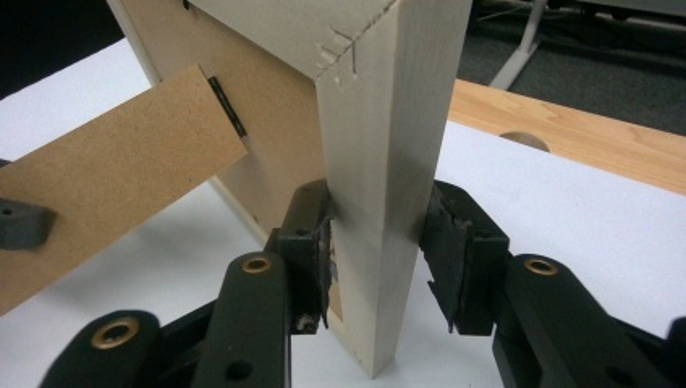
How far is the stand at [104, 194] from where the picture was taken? 16.4cm
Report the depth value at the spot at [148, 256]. 26.3cm
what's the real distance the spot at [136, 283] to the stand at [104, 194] 11.2cm
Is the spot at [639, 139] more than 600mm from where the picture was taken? no
